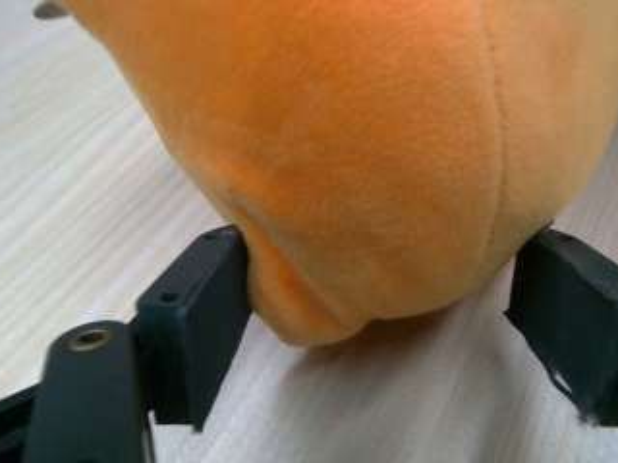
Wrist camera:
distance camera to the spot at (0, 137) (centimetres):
22
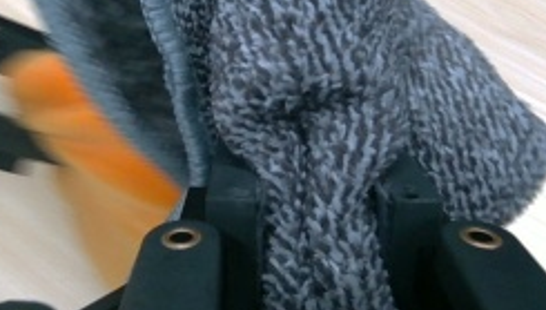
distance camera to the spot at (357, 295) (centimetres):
8
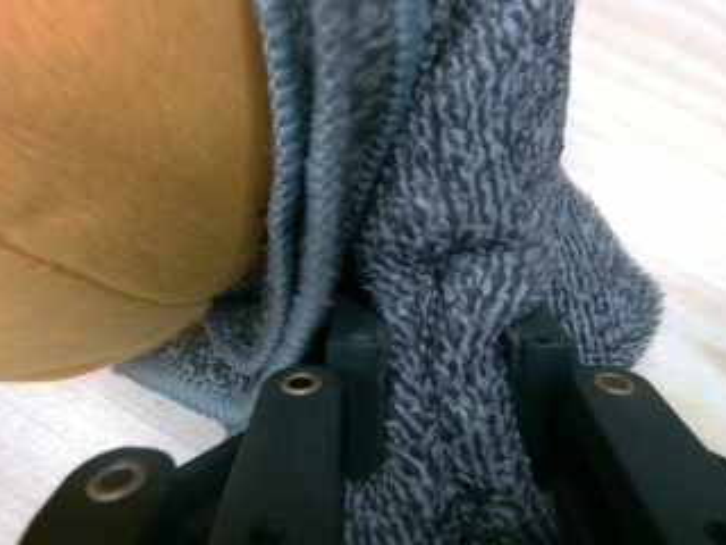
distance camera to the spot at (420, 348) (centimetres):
8
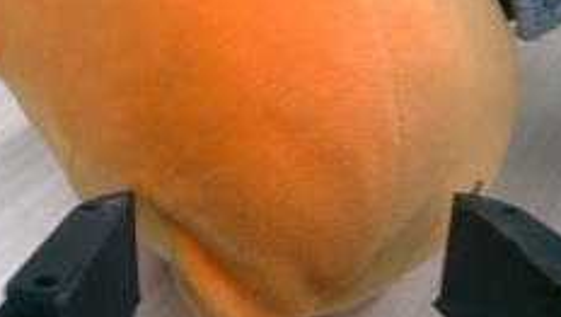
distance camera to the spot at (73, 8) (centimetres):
9
